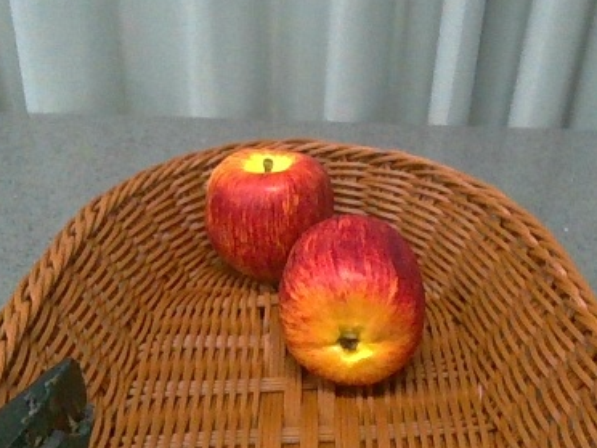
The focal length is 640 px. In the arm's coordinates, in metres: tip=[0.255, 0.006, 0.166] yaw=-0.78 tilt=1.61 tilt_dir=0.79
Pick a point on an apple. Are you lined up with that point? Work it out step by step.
Apple: pixel (352, 291)
Spot straight below the gripper: below the image
Error right in the image ≈ 0.020 m
Error up in the image ≈ 0.138 m
Image right, in the arm's axes = (cos(yaw), sin(yaw)) = (cos(-0.78), sin(-0.78)) = (0.711, -0.703)
Image up, in the arm's axes = (-sin(yaw), cos(yaw)) = (0.703, 0.711)
Move = error right × image right + error up × image up = 0.020 × (0.711, -0.703) + 0.138 × (0.703, 0.711) = (0.111, 0.084) m
Goal = tip + move = (0.255, 0.006) + (0.111, 0.084) = (0.366, 0.090) m
Length of the move = √(0.111² + 0.084²) = 0.139 m
Lined up (within 0.02 m)? 0.139 ≥ 0.02, so no
